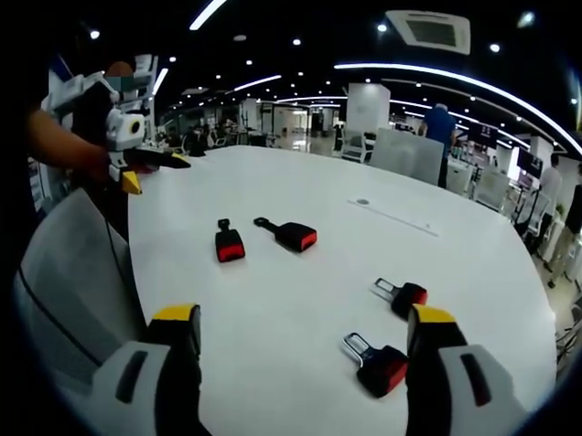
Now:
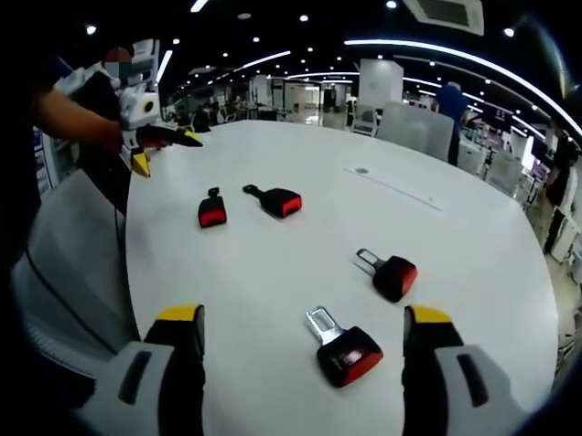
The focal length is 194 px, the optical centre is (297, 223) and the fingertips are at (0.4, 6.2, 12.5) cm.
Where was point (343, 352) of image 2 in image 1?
[381, 368]
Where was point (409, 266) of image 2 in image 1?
[421, 290]
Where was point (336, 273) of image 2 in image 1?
[359, 302]
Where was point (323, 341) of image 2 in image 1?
[360, 361]
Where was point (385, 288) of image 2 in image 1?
[403, 311]
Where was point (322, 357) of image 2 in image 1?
[362, 374]
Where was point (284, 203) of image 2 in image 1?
[302, 238]
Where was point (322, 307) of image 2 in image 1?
[355, 333]
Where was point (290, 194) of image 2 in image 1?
[306, 229]
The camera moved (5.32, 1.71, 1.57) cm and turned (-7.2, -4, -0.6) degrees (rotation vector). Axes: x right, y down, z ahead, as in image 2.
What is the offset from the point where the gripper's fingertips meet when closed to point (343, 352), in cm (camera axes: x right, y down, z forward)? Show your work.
Match in image 1: (381, 368)
Lens distortion: too large to triangulate
Depth ≈ 13.0 cm
Right of the camera ≈ 3.8 cm
Down from the camera ≈ 10.6 cm
Offset = (right, down, depth) - fingertips = (3.8, 10.6, 13.0) - (0.4, 6.2, 12.5) = (3.4, 4.4, 0.5) cm
If I closed now, would that point be between the fingertips? no
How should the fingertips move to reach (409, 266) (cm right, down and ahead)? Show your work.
Match in image 1: (421, 290)
Lens distortion: too large to triangulate
Depth ≈ 20.0 cm
Right of the camera ≈ 13.4 cm
Down from the camera ≈ 5.1 cm
Offset = (right, down, depth) - fingertips = (13.4, 5.1, 20.0) - (0.4, 6.2, 12.5) = (13.0, -1.1, 7.5) cm
If I closed now, would that point be between the fingertips? no
